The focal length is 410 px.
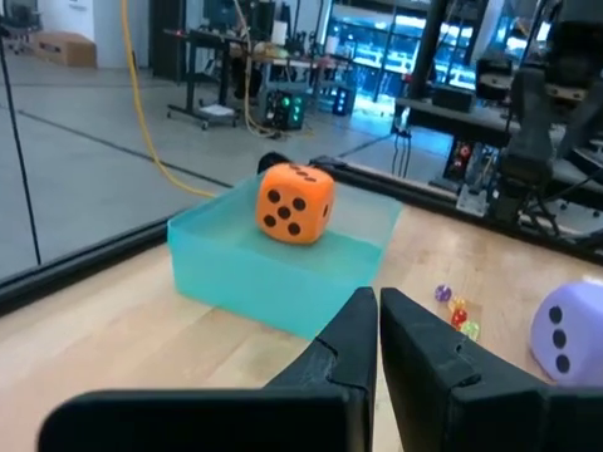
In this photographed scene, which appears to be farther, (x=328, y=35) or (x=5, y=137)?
(x=328, y=35)

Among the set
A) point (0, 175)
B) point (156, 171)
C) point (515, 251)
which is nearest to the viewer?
point (515, 251)

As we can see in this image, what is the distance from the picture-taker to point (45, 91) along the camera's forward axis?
4.545 m

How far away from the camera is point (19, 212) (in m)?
2.180

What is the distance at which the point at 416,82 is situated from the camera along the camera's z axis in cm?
114.7

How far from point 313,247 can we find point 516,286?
27.0 cm

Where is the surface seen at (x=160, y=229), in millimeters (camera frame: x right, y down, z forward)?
(-152, 4, 457)

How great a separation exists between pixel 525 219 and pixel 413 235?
9.83 inches

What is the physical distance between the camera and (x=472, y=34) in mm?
1103

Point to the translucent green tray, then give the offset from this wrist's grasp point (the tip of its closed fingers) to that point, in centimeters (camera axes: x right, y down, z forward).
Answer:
[248,271], offset (-6.4, 1.8, 24.0)

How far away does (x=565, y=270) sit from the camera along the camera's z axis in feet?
1.905

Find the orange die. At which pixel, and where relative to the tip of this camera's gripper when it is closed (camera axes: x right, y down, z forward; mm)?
(295, 205), offset (-26, -45, 379)

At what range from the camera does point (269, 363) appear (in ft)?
1.040

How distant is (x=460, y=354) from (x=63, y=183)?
9.589ft

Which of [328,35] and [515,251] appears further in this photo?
[328,35]

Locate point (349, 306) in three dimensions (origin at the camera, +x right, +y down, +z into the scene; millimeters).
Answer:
(11, 18, 91)

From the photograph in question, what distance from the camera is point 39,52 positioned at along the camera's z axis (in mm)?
5493

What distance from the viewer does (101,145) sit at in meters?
3.377

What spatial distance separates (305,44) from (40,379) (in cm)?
486.6
